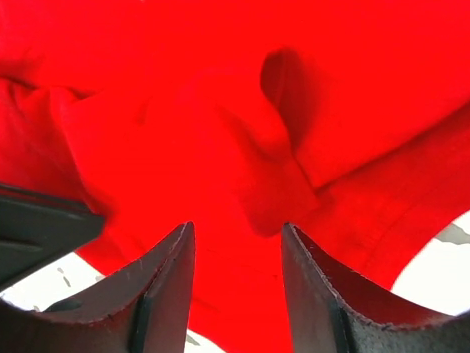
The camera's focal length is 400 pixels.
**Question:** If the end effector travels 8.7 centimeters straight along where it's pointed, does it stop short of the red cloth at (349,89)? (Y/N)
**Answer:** N

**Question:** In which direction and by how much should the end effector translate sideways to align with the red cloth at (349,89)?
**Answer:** 4.3 centimeters to the right

